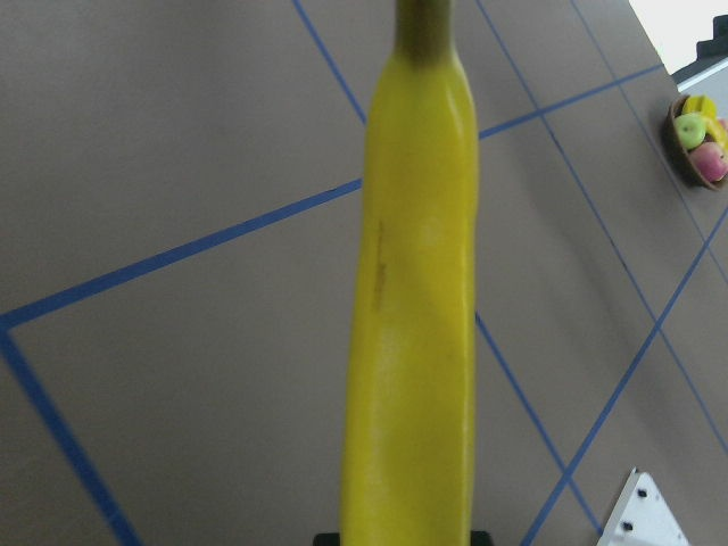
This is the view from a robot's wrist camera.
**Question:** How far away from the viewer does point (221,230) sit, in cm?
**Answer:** about 43.0 cm

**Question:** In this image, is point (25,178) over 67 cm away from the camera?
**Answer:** no

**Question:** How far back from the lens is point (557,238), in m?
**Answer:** about 0.752 m

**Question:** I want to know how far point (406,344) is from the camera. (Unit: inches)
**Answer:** about 4.8 in

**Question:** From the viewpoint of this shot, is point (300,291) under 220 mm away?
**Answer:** no

